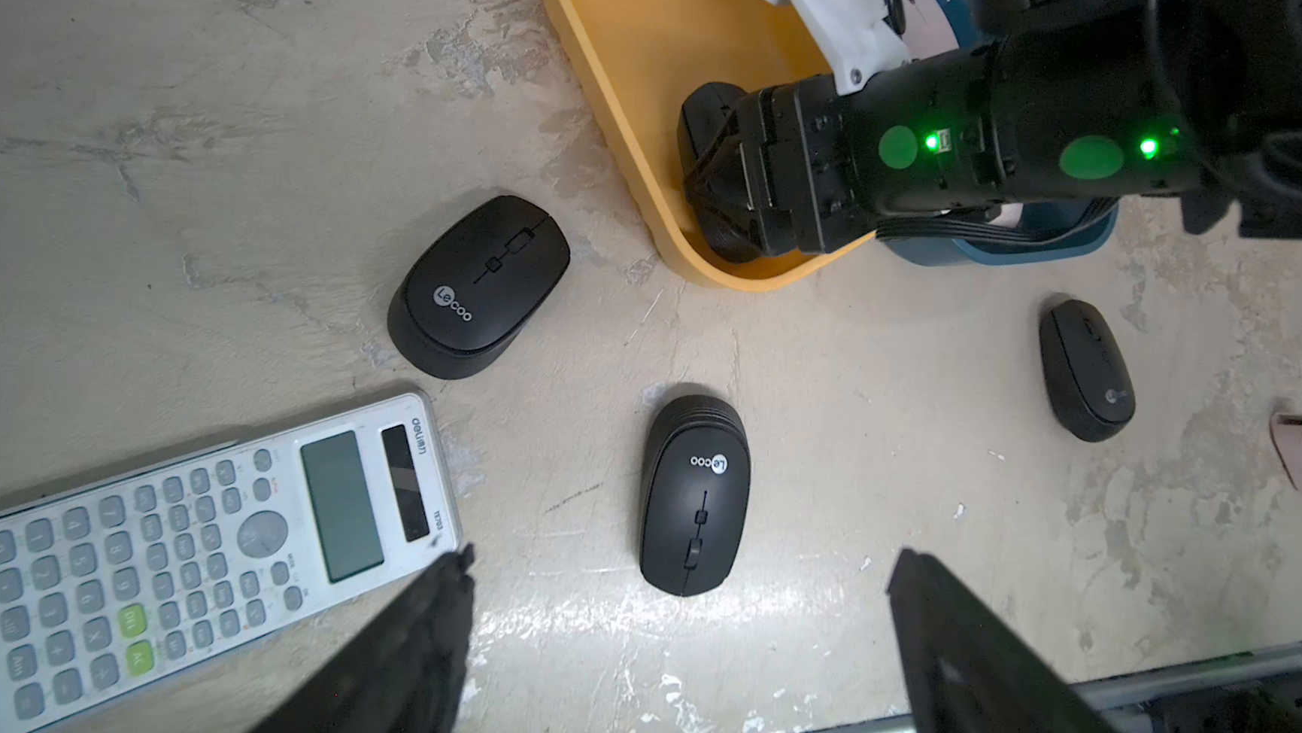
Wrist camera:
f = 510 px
1. Ignore everything else; how wide is the side black mouse at pixel 1085,372 (inches)?
Approximately 2.2 in.
2. Which object lies further away from the lens, the side black mouse at pixel 1085,372 or the white calculator at pixel 157,567?
The side black mouse.
3. If you stretched a string from the white calculator at pixel 157,567 straight to the side black mouse at pixel 1085,372, how long would it be (inches)?
Approximately 20.7 in.
